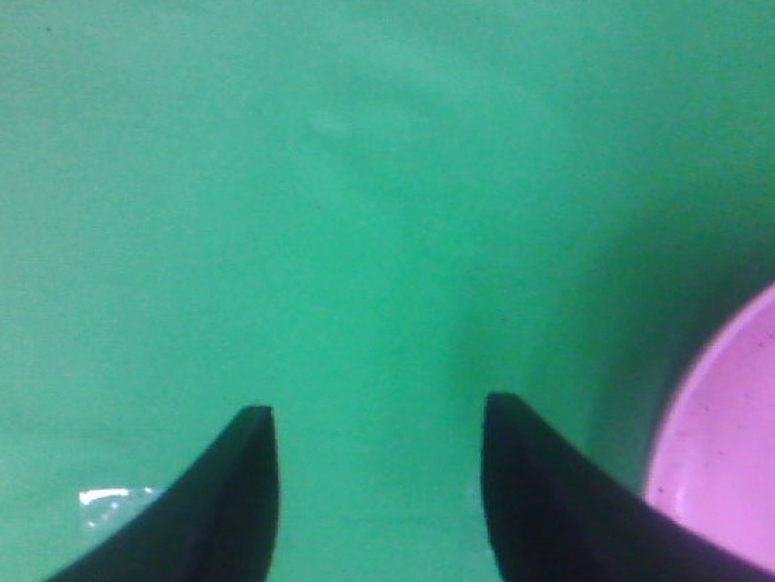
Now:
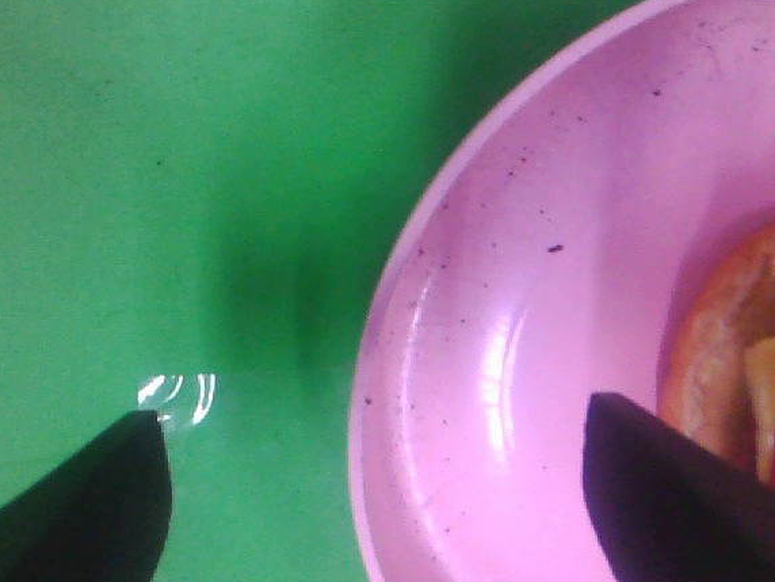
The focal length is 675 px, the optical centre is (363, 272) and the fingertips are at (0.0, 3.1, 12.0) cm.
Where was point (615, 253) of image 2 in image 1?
out of view
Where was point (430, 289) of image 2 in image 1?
[697, 423]
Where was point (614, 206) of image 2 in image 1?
out of view
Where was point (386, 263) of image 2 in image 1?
[668, 401]
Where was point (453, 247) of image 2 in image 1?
[715, 397]
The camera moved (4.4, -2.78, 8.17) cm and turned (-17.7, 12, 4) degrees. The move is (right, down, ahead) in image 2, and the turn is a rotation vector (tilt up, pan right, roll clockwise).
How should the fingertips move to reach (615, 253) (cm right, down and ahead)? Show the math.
Match in image 1: out of view, so can't triangulate
Depth ≈ 16.8 cm
Right of the camera = (x − centre x) × depth / focal length = (615 − 363) × 16.8 / 675 = 6.3 cm
Down from the camera = (y − centre y) × depth / focal length = (253 − 272) × 16.8 / 675 = -0.5 cm
From the fingertips = (right, down, depth) − fingertips = (6.3, -0.5, 16.8) − (0.0, 3.1, 12.0) = (6.3, -3.6, 4.8) cm
Would the fingertips close on that exact spot? no
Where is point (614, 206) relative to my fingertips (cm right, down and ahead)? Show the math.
Match in image 1: out of view, so can't triangulate
Depth ≈ 16.5 cm
Right of the camera = (x − centre x) × depth / focal length = (614 − 363) × 16.5 / 675 = 6.1 cm
Down from the camera = (y − centre y) × depth / focal length = (206 − 272) × 16.5 / 675 = -1.6 cm
From the fingertips = (right, down, depth) − fingertips = (6.1, -1.6, 16.5) − (0.0, 3.1, 12.0) = (6.1, -4.7, 4.5) cm
Would the fingertips close on that exact spot? no
